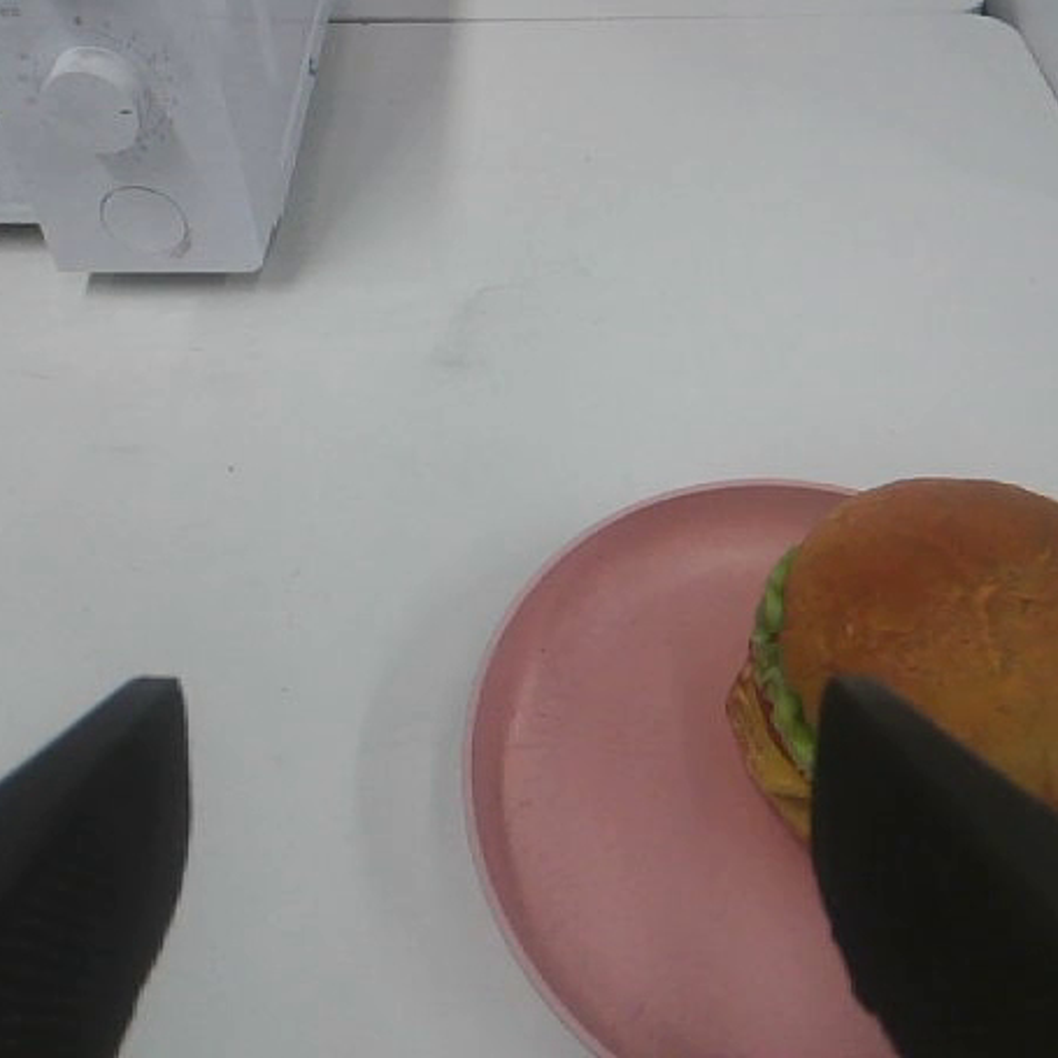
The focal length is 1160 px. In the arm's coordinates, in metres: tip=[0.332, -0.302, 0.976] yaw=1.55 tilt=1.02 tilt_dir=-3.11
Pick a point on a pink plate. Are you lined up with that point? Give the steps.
Pink plate: pixel (608, 838)
Spot straight below the gripper: below the picture
Offset right in the picture ≈ 0.016 m
Offset up in the picture ≈ 0.075 m
Picture right, in the arm's axes = (cos(yaw), sin(yaw)) = (cos(1.55), sin(1.55)) = (0.021, 1.000)
Picture up, in the arm's axes = (-sin(yaw), cos(yaw)) = (-1.000, 0.021)
Move = offset right × picture right + offset up × picture up = 0.016 × (0.021, 1.000) + 0.075 × (-1.000, 0.021) = (-0.075, 0.018) m
Target = tip + move = (0.332, -0.302) + (-0.075, 0.018) = (0.257, -0.284) m
Length of the move = √((-0.075)² + 0.018²) = 0.077 m
Lined up (within 0.02 m)? 0.077 ≥ 0.02, so no
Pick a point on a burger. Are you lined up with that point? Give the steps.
Burger: pixel (973, 654)
Spot straight below the gripper: below the picture
Offset right in the picture ≈ 0.105 m
Offset up in the picture ≈ 0.085 m
Picture right, in the arm's axes = (cos(yaw), sin(yaw)) = (cos(1.55), sin(1.55)) = (0.021, 1.000)
Picture up, in the arm's axes = (-sin(yaw), cos(yaw)) = (-1.000, 0.021)
Move = offset right × picture right + offset up × picture up = 0.105 × (0.021, 1.000) + 0.085 × (-1.000, 0.021) = (-0.083, 0.107) m
Target = tip + move = (0.332, -0.302) + (-0.083, 0.107) = (0.249, -0.195) m
Length of the move = √((-0.083)² + 0.107²) = 0.135 m
Lined up (within 0.02 m)? 0.135 ≥ 0.02, so no
